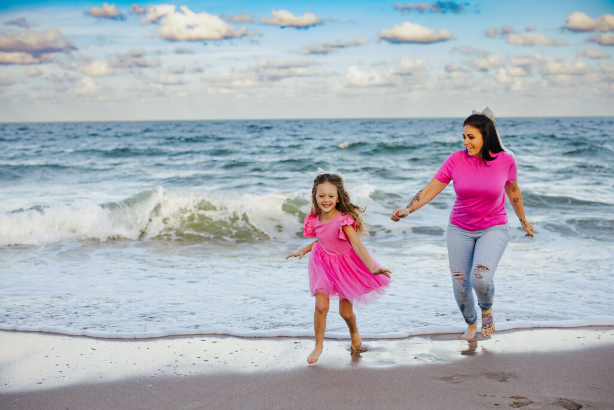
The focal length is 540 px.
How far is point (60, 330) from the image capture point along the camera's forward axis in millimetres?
4605

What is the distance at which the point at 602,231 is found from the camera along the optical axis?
30.9 feet

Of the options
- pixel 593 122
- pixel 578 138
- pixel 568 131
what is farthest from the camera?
pixel 593 122

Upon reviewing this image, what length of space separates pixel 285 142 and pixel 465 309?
27.1 m

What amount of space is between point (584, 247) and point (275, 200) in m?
6.14

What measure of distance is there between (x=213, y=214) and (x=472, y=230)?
771cm

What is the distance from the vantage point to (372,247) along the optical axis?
8.70 meters

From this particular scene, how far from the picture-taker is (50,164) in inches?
830

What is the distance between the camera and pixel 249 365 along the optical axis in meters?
3.86

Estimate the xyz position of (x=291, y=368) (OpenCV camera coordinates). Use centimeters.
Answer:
(-11, 115, 380)

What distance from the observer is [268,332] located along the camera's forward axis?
4520 mm

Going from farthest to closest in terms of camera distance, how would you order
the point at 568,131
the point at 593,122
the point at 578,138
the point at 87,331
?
1. the point at 593,122
2. the point at 568,131
3. the point at 578,138
4. the point at 87,331

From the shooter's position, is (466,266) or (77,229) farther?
(77,229)

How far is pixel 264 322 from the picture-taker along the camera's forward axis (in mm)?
4852

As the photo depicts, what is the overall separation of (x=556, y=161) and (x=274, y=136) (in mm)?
20100

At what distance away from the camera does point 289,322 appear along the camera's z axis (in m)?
4.85

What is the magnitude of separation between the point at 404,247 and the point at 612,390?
16.8 ft

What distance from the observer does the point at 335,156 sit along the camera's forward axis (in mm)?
23469

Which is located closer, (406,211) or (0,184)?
(406,211)

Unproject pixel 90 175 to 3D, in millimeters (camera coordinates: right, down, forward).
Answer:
(-7461, -1014, 18609)

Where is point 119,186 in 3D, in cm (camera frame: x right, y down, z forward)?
(-556, -53, 1599)

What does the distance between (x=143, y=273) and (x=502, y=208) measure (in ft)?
15.2

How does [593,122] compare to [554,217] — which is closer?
[554,217]
